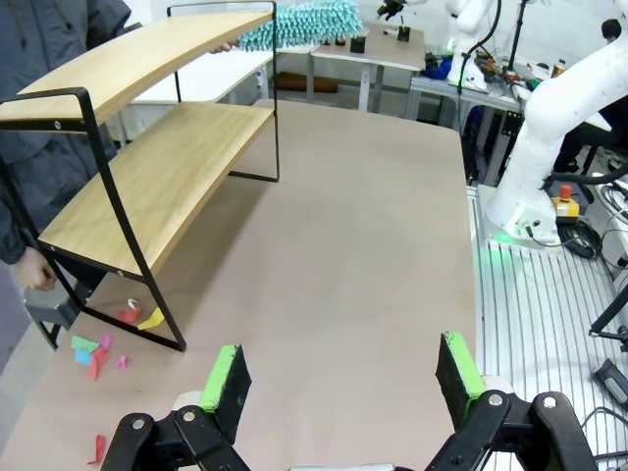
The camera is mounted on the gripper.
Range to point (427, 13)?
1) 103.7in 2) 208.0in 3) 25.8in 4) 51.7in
1

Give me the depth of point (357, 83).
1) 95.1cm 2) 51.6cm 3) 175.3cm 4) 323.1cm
4

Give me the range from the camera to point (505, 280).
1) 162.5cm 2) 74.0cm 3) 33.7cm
2

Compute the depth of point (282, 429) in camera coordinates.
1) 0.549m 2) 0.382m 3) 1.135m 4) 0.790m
2

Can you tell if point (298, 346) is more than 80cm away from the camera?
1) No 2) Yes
1

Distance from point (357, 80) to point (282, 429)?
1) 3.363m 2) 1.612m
1

